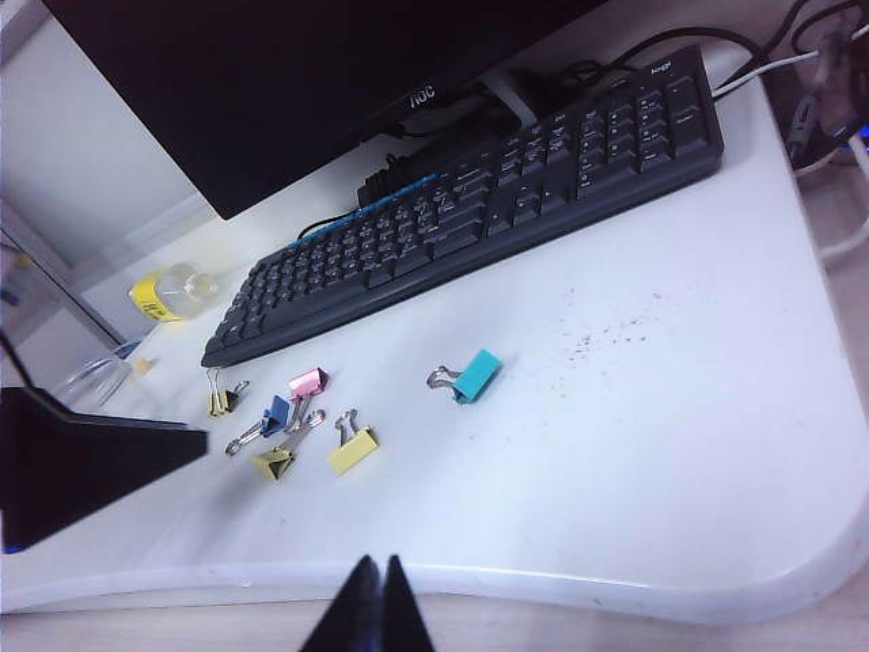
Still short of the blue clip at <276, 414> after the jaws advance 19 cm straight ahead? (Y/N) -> Y.
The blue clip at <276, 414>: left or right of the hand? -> Left.
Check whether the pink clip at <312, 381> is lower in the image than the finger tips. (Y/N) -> N.
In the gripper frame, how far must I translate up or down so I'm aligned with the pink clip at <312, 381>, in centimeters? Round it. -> Down 16 cm.
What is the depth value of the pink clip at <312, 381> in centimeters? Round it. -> Approx. 40 cm.
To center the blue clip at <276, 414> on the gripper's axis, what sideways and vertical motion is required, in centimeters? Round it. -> Left 10 cm, then down 18 cm.
